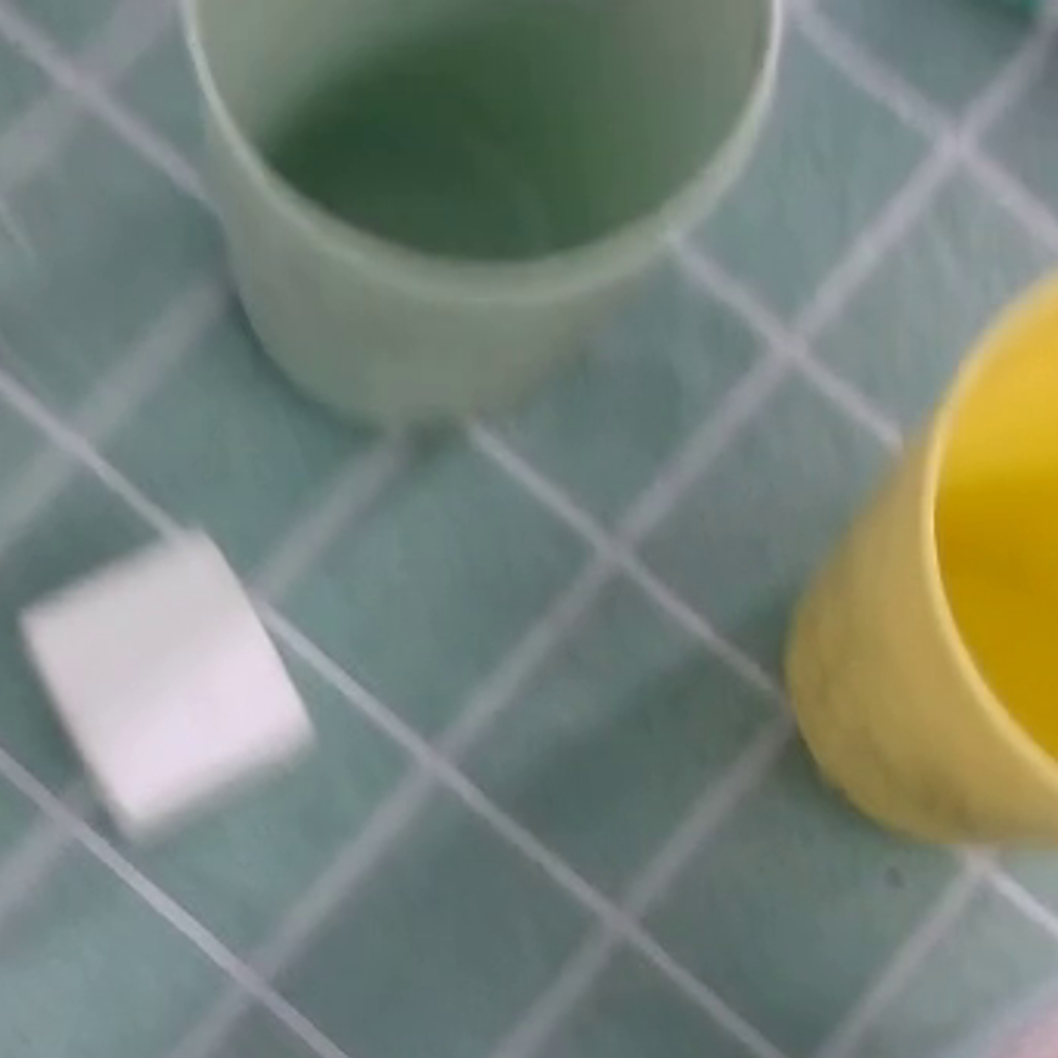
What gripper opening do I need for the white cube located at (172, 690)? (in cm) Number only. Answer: 3.5
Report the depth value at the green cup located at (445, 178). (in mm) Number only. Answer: 349
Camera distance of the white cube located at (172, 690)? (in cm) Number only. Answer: 29.8
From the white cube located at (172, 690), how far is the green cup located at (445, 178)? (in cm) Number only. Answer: 11.9
